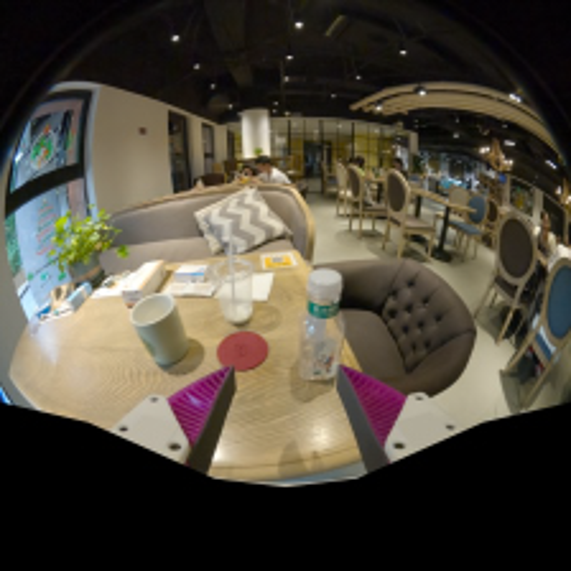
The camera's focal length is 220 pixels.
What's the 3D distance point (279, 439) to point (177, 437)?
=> 212mm
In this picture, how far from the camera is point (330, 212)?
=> 4024mm
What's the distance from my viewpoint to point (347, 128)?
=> 4981mm
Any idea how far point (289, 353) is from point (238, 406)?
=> 127mm
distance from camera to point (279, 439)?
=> 229mm
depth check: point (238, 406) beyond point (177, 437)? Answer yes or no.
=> yes
